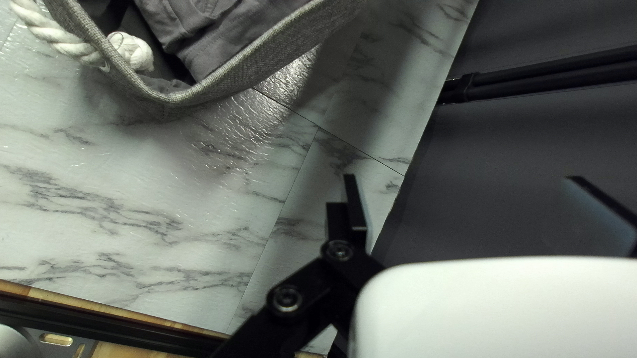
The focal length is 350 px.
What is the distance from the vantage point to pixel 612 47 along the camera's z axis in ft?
1.209

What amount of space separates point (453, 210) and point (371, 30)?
0.257m

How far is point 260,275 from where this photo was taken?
0.430 meters

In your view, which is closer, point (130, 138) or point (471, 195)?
point (130, 138)

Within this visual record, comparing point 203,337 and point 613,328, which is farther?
point 203,337

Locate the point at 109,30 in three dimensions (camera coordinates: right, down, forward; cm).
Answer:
(-18.0, -13.7, 31.6)

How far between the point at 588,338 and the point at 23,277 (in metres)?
0.420

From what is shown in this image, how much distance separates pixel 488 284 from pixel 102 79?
1.232 ft

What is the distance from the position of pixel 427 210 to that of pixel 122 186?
376 mm

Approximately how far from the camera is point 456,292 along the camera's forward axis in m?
0.072

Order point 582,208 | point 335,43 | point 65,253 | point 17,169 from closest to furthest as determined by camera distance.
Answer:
point 582,208 < point 17,169 < point 65,253 < point 335,43

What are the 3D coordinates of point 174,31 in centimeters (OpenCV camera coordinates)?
(-12.1, -13.5, 31.5)

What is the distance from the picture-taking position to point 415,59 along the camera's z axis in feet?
1.616

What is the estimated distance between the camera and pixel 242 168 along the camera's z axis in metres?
0.406

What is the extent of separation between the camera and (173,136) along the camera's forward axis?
0.371m

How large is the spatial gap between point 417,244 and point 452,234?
0.052 metres

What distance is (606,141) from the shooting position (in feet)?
1.099

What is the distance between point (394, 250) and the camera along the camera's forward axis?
0.495 m

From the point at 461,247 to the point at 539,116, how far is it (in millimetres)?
176

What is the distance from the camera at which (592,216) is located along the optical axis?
0.410 ft

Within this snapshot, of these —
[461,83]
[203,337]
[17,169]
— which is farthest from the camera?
[461,83]

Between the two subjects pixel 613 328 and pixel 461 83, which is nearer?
pixel 613 328

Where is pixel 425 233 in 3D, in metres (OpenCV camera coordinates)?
(0.156, 0.070, 0.468)
